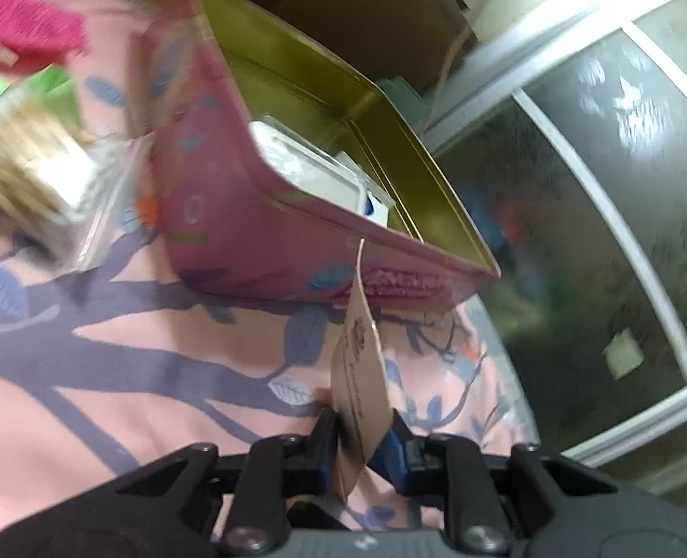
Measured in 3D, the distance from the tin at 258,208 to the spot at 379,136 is 357 mm.
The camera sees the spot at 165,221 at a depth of 178 mm.
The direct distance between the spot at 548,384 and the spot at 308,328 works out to 518 mm.
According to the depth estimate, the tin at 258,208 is 148 mm from the camera.
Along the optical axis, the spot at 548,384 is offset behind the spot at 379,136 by 111 mm.
